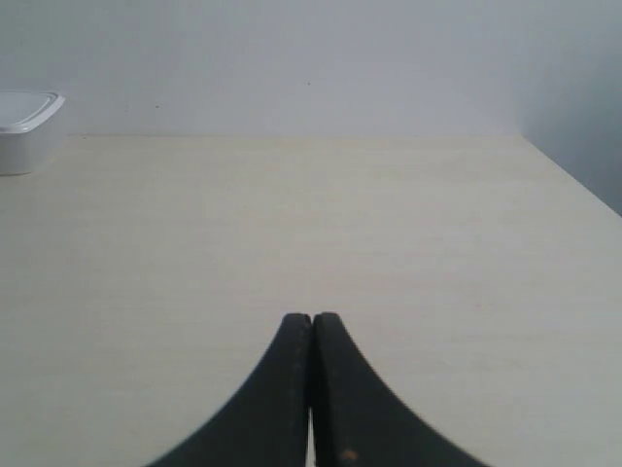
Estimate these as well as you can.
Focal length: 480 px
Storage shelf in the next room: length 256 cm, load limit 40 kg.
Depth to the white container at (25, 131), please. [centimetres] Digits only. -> 54
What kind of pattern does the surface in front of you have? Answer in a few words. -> Faint, light wood grain
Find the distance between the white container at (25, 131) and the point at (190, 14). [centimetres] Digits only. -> 24
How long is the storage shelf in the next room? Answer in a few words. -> 256 cm
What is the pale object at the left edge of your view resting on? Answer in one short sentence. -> It is resting on the light wooden-looking tabletop.
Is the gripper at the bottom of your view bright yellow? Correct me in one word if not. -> Black
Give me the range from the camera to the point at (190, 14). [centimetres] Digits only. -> 60
